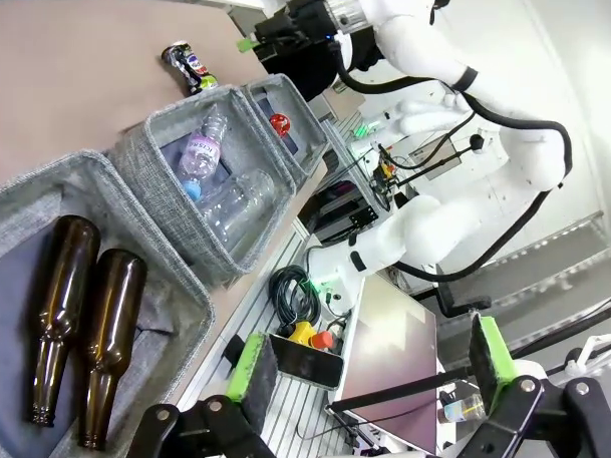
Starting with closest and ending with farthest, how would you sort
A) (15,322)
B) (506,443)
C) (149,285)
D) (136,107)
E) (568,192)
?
1. (506,443)
2. (15,322)
3. (149,285)
4. (136,107)
5. (568,192)

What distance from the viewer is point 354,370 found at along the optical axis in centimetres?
87.3

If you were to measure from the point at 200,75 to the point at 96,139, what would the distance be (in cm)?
26.9

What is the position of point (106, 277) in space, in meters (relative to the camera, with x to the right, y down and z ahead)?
(-0.187, 0.044, 0.306)

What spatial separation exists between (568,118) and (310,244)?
2.89 meters

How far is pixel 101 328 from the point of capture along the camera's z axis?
0.28 m

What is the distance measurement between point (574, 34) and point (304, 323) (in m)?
2.99

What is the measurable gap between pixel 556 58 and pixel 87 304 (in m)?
3.44

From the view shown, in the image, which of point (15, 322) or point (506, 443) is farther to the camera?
point (15, 322)

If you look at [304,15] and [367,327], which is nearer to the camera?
[304,15]

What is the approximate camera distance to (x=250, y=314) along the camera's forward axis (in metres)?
0.74

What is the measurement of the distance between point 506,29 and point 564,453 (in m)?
3.24

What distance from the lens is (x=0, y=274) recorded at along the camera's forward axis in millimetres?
243

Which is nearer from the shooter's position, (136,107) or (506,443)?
(506,443)

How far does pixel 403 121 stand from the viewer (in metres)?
1.85

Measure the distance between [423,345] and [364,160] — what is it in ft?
3.65

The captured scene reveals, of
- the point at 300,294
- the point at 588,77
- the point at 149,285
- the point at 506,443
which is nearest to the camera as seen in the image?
the point at 506,443

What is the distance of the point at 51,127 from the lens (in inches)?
13.96

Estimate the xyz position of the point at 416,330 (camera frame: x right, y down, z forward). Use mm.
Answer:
(383, 347, 1179)

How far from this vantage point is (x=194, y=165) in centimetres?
51.8

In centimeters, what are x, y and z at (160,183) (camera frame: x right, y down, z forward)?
(-15.5, -4.9, 36.6)

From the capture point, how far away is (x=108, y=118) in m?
0.44

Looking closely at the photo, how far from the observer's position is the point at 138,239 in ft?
1.14
